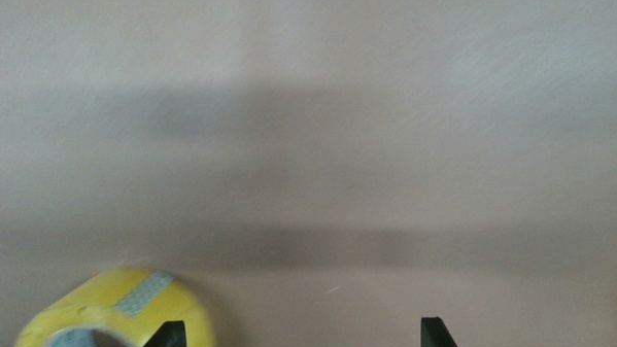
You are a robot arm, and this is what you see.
Operator: How far is the tape beyond where the jaws currently end, along the gripper axis?
Robot: about 0.09 m
Operator: teleop check: sideways distance from claw to the tape?
Robot: left: 0.15 m
